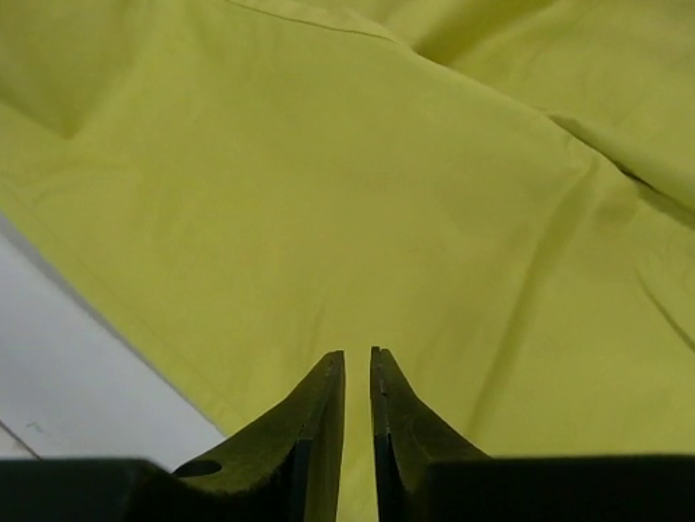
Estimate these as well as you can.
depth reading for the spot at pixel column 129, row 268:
14.9 inches
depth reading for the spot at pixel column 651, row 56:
13.1 inches
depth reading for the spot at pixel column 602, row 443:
9.8 inches
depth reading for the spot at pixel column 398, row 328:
12.0 inches
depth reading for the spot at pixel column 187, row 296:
14.0 inches
